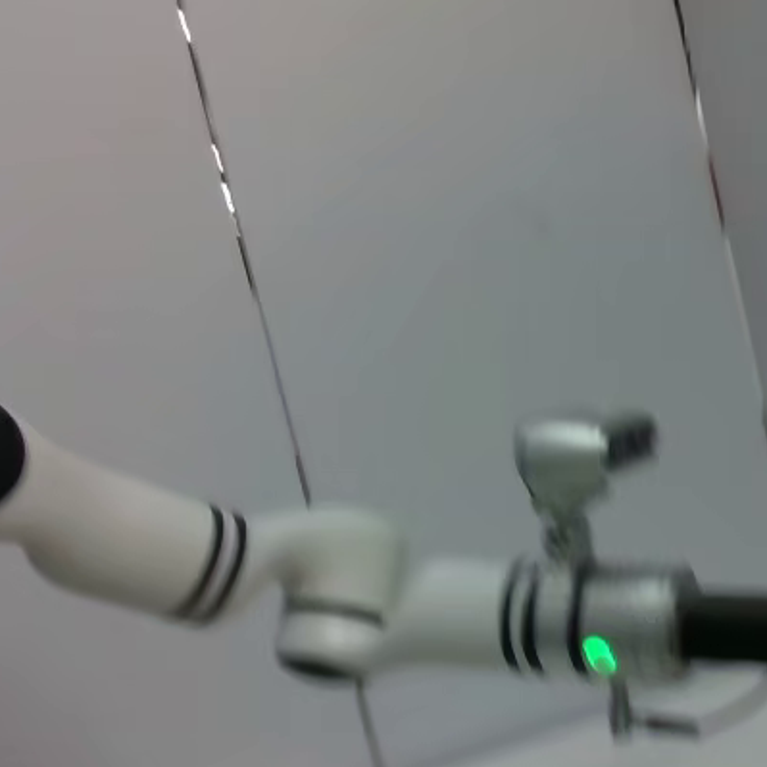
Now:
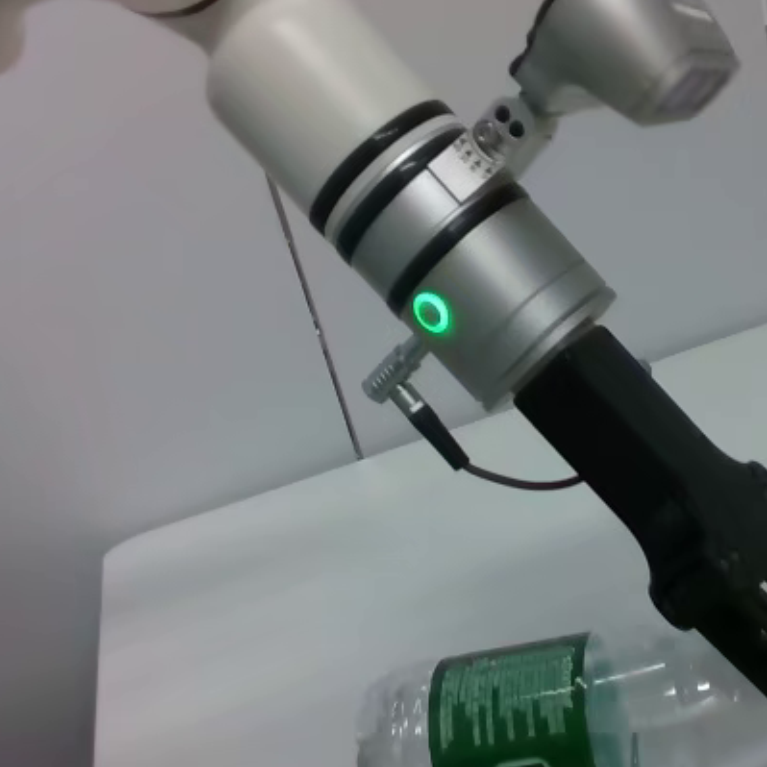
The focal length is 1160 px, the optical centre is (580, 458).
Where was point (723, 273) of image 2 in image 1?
hidden
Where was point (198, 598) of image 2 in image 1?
out of view
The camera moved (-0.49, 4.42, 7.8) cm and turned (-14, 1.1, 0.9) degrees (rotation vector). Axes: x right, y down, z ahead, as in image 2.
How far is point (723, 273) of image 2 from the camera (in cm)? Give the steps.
Same point in image 1: hidden, so can't triangulate
Depth by eye ≈ 93.7 cm
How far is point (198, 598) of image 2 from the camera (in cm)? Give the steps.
Same point in image 1: out of view, so can't triangulate
Depth by eye ≈ 66.8 cm
